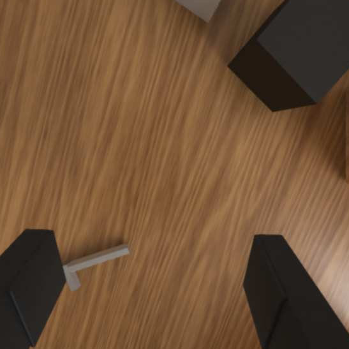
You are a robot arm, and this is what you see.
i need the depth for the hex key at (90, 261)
about 112 millimeters

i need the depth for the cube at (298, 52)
about 79 millimeters

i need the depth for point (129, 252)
about 115 millimeters

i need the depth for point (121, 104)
about 106 millimeters

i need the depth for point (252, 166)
about 117 millimeters

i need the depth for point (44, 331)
about 121 millimeters

